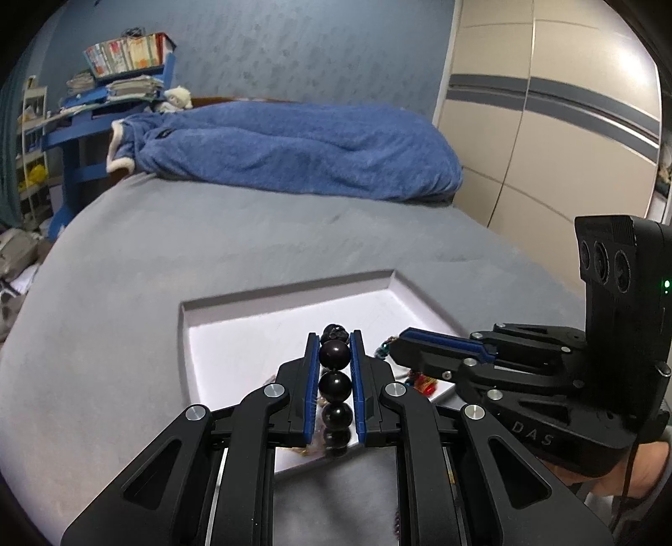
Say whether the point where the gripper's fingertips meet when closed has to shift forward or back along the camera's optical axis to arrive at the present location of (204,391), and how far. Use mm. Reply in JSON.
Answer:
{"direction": "forward", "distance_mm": 64}

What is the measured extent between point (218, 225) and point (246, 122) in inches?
26.41

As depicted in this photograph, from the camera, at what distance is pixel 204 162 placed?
720 millimetres

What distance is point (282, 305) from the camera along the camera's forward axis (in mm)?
302

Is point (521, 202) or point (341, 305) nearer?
point (341, 305)

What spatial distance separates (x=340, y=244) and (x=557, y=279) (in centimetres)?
71.0

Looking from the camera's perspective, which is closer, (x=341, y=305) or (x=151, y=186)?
(x=341, y=305)

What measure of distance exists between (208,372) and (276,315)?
0.362 ft

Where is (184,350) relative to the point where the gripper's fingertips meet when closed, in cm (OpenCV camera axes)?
(-14.1, 3.3, 7.5)

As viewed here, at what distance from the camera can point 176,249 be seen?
38.0 cm

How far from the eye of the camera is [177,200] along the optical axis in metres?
0.565

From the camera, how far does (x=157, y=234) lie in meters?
0.407

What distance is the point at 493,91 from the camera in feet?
3.724

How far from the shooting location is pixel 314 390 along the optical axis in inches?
3.31

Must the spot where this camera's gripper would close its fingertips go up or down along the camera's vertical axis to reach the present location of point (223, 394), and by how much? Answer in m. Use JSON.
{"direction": "down", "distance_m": 0.070}

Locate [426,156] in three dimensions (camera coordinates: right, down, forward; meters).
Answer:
(0.356, -0.479, 0.897)

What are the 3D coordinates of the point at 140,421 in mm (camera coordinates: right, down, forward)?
(-167, 124, 147)

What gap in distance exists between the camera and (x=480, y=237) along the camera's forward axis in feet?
2.439

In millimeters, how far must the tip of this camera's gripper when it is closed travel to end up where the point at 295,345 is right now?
148

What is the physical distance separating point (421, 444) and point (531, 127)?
1.674 meters

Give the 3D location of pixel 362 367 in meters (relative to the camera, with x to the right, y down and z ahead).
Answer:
(0.010, 0.033, 0.091)

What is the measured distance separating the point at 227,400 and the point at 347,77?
184.9cm

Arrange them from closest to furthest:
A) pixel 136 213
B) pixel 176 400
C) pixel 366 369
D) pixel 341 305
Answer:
pixel 366 369 < pixel 176 400 < pixel 341 305 < pixel 136 213

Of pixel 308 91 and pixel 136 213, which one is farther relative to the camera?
pixel 308 91

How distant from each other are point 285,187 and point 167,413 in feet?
2.580

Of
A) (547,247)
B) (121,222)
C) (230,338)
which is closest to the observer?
(230,338)

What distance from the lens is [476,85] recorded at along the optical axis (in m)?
1.247
